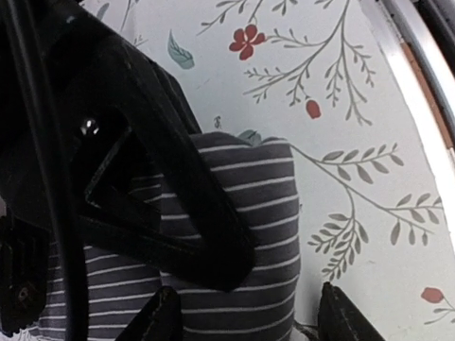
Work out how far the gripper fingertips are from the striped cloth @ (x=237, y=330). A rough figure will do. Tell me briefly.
Roughly 1 cm.
